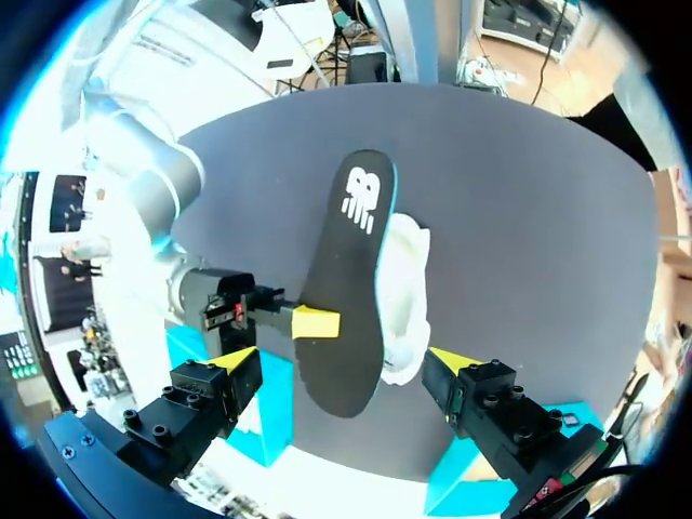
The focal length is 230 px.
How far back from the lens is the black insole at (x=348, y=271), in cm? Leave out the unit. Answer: 19.0
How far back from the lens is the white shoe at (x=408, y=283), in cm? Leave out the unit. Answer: 31.5
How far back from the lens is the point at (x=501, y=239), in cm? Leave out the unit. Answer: 33.0
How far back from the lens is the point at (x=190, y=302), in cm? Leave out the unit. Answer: 20.3
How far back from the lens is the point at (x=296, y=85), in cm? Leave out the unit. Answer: 121.1
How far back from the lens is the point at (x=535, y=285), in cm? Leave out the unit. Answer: 30.8
